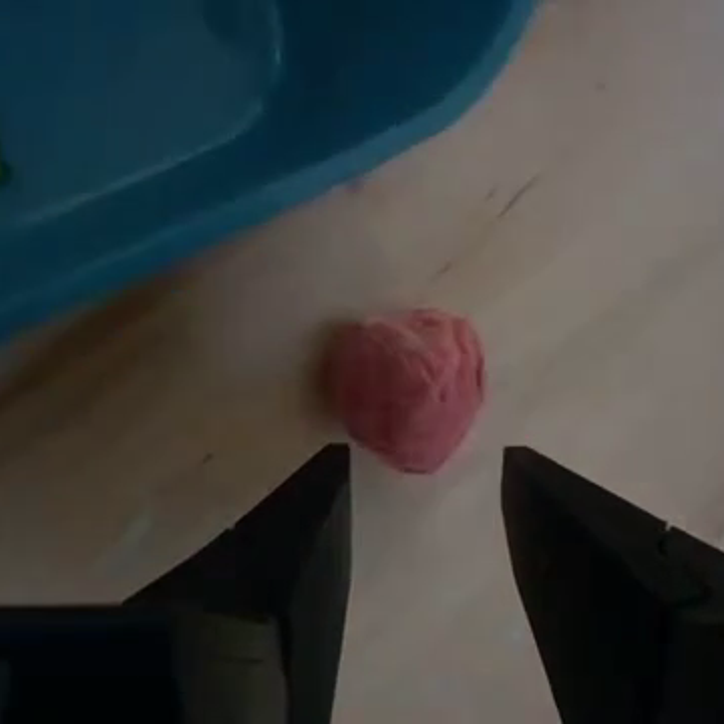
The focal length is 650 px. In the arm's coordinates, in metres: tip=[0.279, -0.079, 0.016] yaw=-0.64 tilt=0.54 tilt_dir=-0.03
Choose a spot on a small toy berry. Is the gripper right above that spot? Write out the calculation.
Small toy berry: at (411, 387)
Where the gripper would land: (407, 473)
Gap right in the picture ≈ -0.001 m
Gap up in the picture ≈ 0.015 m
Picture right, in the arm's axes = (cos(yaw), sin(yaw)) = (cos(-0.64), sin(-0.64)) = (0.802, -0.597)
Picture up, in the arm's axes = (-sin(yaw), cos(yaw)) = (0.597, 0.802)
Move = gap right · picture right + gap up · picture up = -0.001 · (0.802, -0.597) + 0.015 · (0.597, 0.802) = (0.008, 0.013) m
Goal = tip + move = (0.279, -0.079) + (0.008, 0.013) = (0.287, -0.066) m
Length of the move = √(0.008² + 0.013²) = 0.015 m
Lined up (within 0.02 m)? 0.015 < 0.02, so yes
